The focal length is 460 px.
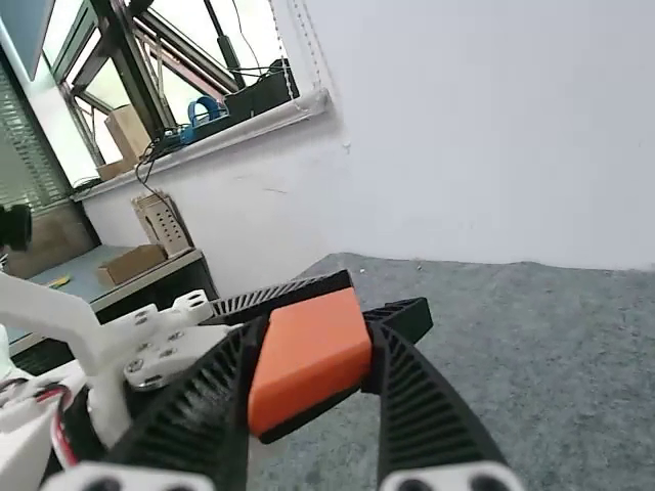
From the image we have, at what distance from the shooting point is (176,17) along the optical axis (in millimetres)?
1092

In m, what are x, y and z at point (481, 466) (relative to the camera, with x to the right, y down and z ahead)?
(0.023, 0.035, 0.074)

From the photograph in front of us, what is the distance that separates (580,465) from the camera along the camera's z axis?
27.6cm

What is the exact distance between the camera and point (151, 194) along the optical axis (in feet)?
4.319

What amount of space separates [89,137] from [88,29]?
595mm

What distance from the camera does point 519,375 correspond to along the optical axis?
371 millimetres

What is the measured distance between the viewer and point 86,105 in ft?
5.716

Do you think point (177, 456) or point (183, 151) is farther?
point (183, 151)

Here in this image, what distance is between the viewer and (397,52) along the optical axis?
1.827 ft

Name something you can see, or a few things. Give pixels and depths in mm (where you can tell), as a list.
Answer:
- white sill (260, 126): 778 mm
- brown box (128, 264): 1316 mm
- side desk (91, 291)
- window (193, 42)

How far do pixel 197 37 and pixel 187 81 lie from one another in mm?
101

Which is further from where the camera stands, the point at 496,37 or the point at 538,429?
the point at 496,37

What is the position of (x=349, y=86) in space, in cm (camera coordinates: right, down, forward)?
(1.6, -21.9, 63.3)

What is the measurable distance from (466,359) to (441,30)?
1.147 ft

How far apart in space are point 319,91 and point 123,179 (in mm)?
933

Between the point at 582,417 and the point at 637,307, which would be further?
the point at 637,307

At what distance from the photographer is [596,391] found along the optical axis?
1.077ft

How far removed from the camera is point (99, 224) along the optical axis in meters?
1.815
